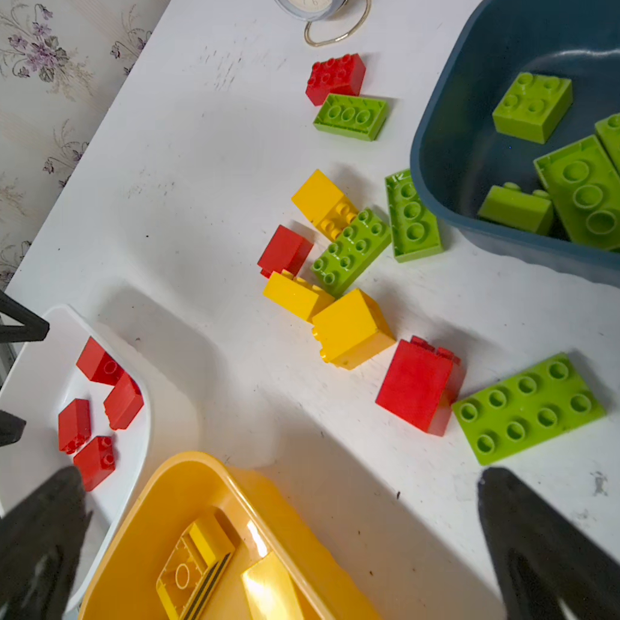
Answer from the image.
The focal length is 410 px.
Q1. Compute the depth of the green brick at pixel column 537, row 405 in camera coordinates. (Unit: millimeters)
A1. Approximately 206 mm

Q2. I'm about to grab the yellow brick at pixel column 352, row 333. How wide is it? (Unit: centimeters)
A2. Approximately 4.5 cm

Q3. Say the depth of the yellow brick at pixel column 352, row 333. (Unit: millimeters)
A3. Approximately 256 mm

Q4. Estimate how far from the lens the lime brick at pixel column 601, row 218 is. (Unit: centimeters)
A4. Approximately 21.6 cm

